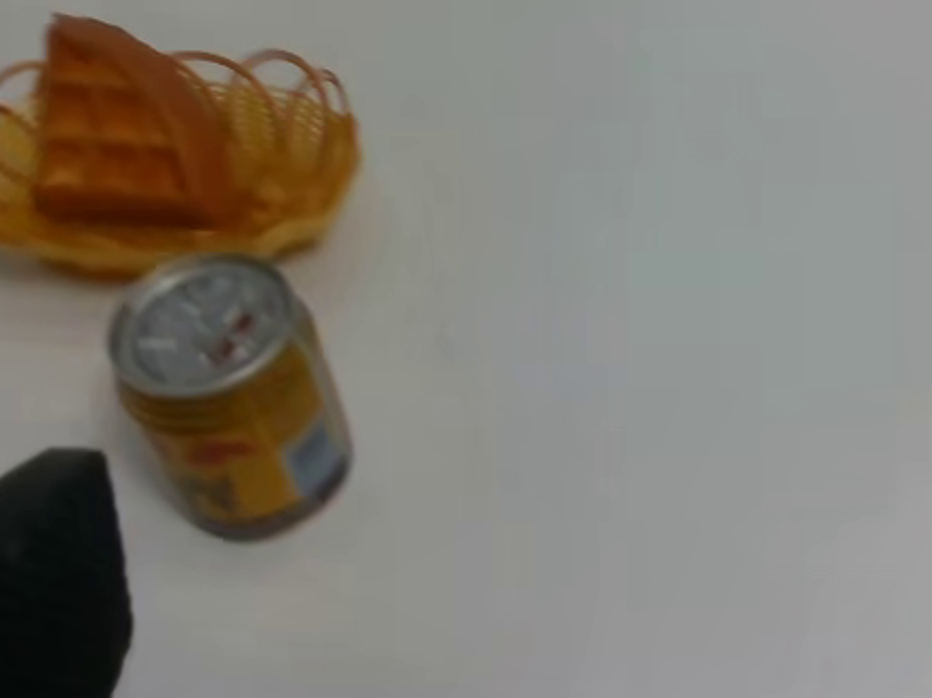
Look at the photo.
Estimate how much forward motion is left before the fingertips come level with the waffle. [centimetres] 39.0 centimeters
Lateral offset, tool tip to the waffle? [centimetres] left by 20.3 centimeters
